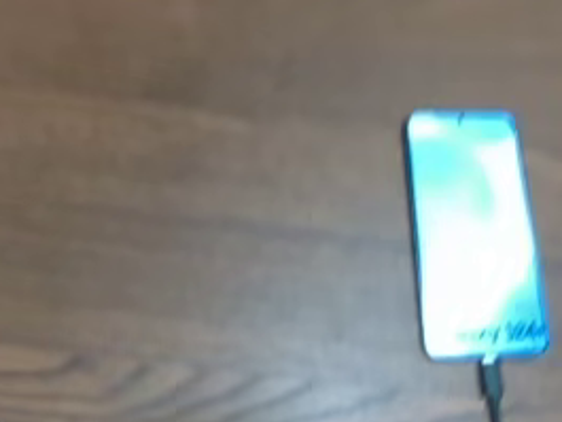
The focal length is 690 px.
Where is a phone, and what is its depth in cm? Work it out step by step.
Pixel: (478, 276)
Endpoints: (464, 111), (488, 360)
Apparent span = sqrt((488 - 464)^2 + (360 - 111)^2) = 250 px
Actual span: about 16.1 cm
Distance from the camera = focal length * actual span / apparent span = 690 * 16.1 / 250 = 44.4 cm
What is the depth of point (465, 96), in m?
0.476
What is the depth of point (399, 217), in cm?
43.7
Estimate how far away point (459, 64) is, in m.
0.485
